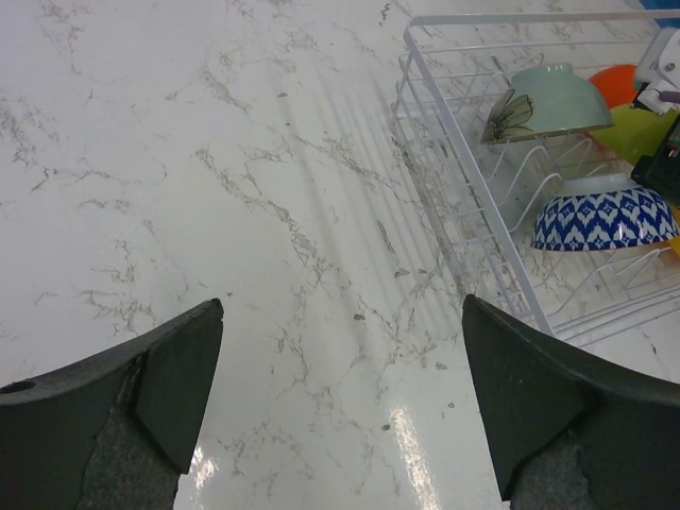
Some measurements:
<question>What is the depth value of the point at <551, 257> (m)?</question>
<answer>0.446m</answer>
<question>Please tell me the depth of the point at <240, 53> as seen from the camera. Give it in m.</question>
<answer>0.450m</answer>
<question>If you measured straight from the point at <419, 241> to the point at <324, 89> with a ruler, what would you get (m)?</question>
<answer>0.200m</answer>
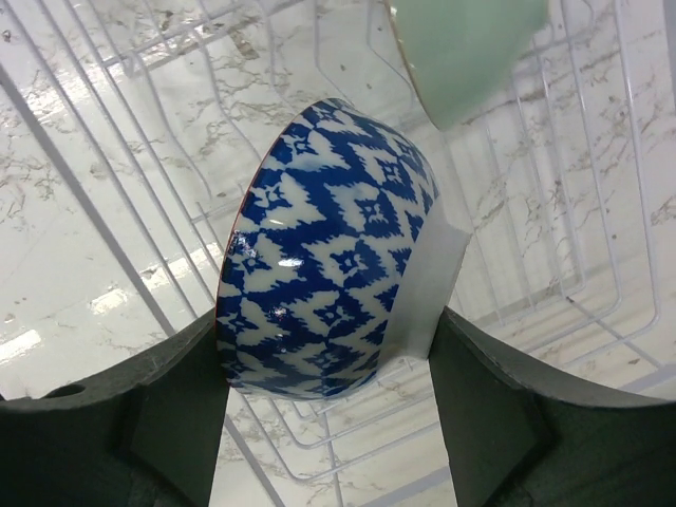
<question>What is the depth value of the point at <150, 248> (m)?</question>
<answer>0.315m</answer>
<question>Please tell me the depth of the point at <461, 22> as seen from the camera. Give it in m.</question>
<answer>0.184m</answer>
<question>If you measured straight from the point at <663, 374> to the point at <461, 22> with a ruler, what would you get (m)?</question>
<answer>0.261m</answer>
